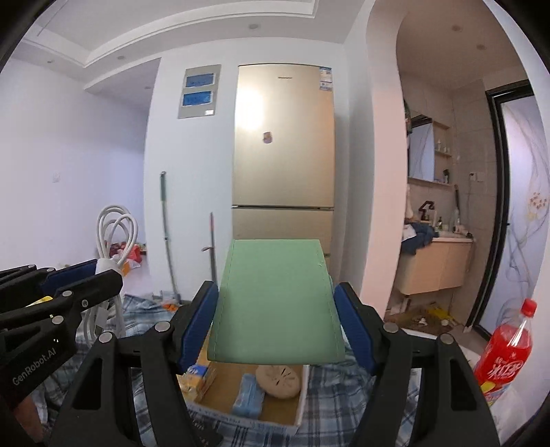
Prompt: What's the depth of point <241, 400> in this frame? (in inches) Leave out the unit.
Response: 9

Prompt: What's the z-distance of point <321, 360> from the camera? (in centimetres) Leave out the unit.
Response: 9

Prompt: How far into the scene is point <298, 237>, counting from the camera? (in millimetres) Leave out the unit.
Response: 1079

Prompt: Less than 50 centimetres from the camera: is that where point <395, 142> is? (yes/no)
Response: no

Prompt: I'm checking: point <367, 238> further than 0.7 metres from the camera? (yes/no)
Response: yes

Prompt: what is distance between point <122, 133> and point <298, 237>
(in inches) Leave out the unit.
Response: 124

